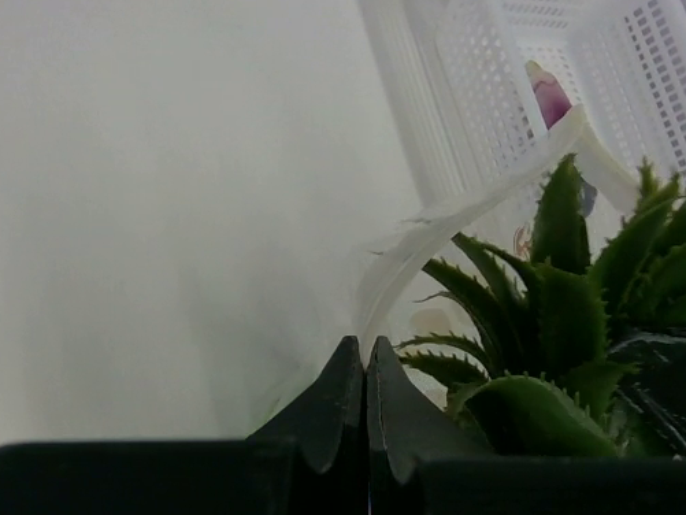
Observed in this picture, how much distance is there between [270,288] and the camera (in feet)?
1.168

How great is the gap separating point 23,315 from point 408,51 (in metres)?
0.364

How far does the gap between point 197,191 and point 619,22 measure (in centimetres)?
46.6

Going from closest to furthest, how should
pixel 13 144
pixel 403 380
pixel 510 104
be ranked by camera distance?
1. pixel 403 380
2. pixel 13 144
3. pixel 510 104

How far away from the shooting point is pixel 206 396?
318 millimetres

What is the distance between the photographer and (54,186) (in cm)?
31.6

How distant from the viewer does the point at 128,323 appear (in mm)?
312

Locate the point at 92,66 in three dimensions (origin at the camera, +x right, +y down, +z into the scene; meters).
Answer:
(-0.159, -0.121, 0.348)

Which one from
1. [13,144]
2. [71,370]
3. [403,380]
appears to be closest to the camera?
[403,380]

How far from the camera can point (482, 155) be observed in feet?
1.447

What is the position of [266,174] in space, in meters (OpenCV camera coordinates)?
(-0.053, -0.058, 0.379)

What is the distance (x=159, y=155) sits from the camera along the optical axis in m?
0.350

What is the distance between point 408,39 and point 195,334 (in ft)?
1.057

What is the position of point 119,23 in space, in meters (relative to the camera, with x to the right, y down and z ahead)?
(-0.148, -0.155, 0.364)

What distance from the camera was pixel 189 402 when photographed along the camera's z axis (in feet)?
1.028

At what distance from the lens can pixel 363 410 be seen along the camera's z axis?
94 millimetres

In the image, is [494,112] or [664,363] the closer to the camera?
[664,363]

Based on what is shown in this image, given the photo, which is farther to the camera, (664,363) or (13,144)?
(13,144)

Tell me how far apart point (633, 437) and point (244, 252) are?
27.2cm

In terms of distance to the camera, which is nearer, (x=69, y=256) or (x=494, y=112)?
(x=69, y=256)

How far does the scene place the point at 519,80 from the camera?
1.220ft

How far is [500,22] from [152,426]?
13.74 inches

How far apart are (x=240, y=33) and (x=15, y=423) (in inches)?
11.69
